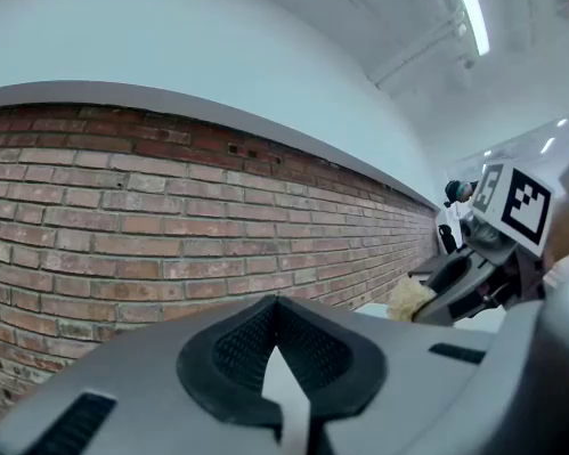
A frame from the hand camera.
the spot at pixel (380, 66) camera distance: 147 centimetres
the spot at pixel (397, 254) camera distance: 121 centimetres
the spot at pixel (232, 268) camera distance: 51 centimetres
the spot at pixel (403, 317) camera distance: 16 centimetres
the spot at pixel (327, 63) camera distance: 96 centimetres
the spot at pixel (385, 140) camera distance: 117 centimetres
